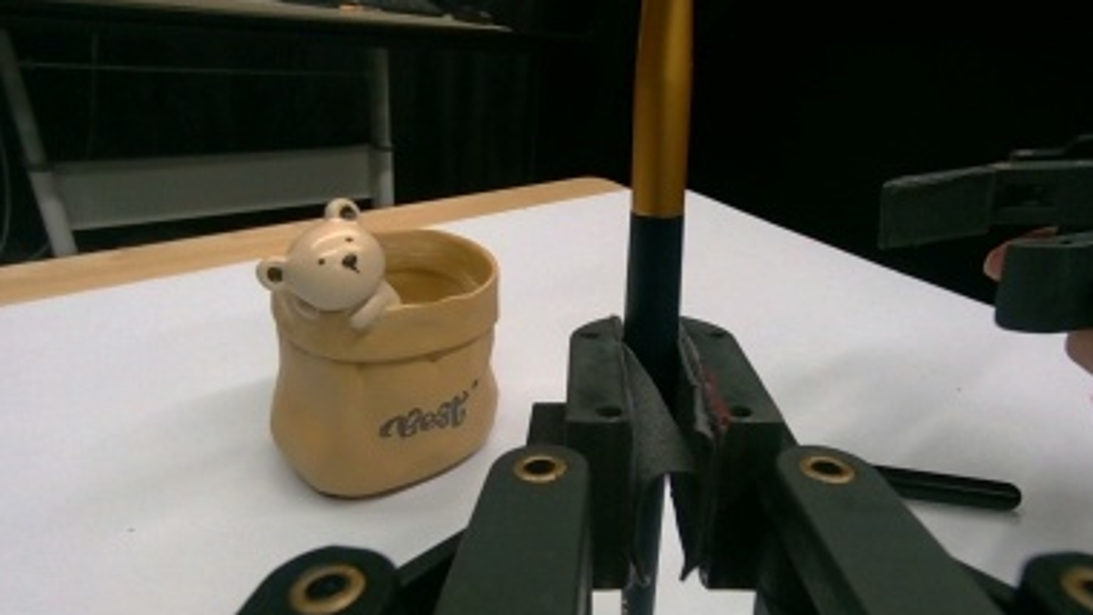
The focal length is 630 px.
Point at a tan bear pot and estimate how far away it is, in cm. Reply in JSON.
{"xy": [386, 392], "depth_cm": 20.6}
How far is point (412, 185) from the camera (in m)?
2.077
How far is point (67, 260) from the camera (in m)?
0.387
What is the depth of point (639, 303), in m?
0.082
